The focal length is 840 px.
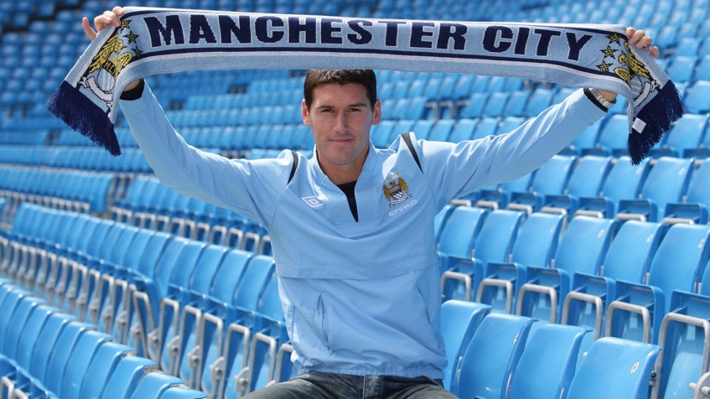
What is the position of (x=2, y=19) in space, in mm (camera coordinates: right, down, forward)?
(-7009, -3573, 16903)

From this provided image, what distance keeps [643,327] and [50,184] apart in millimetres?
7538

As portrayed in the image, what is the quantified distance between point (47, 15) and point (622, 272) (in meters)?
16.2

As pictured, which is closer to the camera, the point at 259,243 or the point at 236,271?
the point at 236,271

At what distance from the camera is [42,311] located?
3.68 m

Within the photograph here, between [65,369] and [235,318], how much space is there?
0.83 metres

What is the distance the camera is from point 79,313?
532cm

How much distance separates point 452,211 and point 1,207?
476cm

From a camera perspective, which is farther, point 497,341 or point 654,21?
point 654,21

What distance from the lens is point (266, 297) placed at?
11.6ft

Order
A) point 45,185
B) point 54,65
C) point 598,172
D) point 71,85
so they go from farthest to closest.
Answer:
1. point 54,65
2. point 45,185
3. point 598,172
4. point 71,85

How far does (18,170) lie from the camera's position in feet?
33.4

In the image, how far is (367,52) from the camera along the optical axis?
2.16 metres

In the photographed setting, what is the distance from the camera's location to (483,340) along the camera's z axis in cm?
235

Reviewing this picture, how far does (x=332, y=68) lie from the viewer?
7.05 feet

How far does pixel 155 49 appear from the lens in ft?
6.88

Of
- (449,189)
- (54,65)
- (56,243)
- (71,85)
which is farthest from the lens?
(54,65)

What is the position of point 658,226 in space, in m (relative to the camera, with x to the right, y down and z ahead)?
(1.21, 0.11, 3.34)

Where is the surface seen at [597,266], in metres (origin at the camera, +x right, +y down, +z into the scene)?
(1.00, 0.28, 3.46)

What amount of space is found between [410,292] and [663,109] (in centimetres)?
81

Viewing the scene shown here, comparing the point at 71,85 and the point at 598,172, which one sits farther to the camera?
the point at 598,172

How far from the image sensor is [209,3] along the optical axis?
1685 cm

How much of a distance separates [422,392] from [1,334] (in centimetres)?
274
